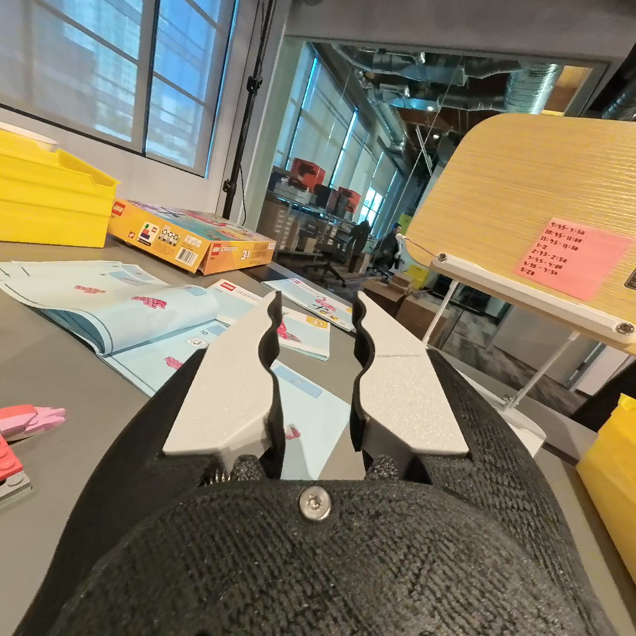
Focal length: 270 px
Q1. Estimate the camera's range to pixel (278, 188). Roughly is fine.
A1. ~3.61 metres

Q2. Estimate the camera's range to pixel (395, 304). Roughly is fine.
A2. ~3.07 metres

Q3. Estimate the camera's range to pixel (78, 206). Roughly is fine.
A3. ~0.35 metres

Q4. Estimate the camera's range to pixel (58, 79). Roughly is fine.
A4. ~2.00 metres

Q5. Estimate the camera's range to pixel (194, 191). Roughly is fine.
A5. ~3.16 metres

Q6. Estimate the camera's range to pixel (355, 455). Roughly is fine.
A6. ~0.22 metres

